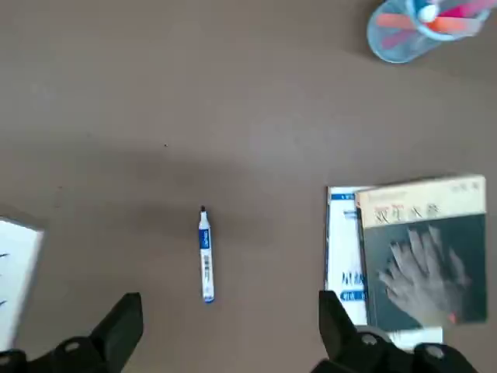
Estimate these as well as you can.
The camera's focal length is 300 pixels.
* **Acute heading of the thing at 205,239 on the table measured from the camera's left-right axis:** 89 degrees
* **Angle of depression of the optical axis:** 84 degrees
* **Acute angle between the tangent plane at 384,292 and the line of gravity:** 85 degrees
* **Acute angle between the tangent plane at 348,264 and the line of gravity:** 87 degrees
